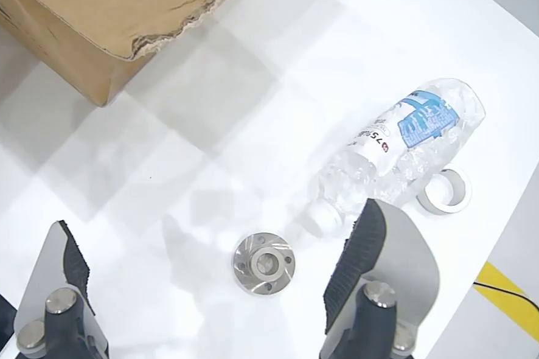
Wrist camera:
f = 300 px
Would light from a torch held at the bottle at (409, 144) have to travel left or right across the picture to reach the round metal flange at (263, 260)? left
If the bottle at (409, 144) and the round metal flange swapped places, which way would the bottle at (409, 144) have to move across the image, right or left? left
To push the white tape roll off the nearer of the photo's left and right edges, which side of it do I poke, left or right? left
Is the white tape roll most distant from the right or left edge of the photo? left
